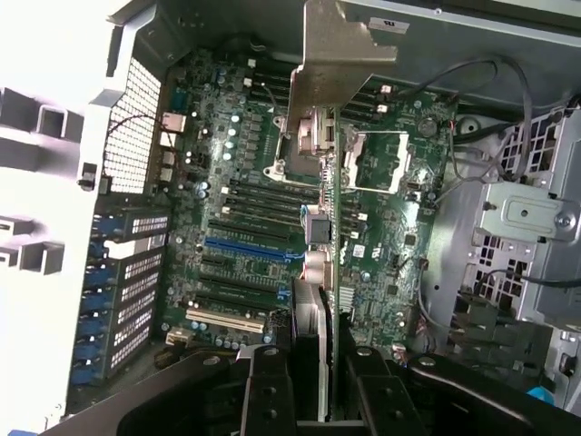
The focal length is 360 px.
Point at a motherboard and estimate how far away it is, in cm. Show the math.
Location: (241, 186)
Opposite edges: (158, 193), (430, 231)
Size in pixels = √((430 − 158)² + (231 − 193)²) = 275 px
Physical size ≈ 29.8 cm
Depth = focal length × physical size ÷ size in pixels = 360 × 29.8 ÷ 275 = 39.0 cm
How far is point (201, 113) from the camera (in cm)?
38.8
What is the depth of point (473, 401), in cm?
8.7
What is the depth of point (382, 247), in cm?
39.2
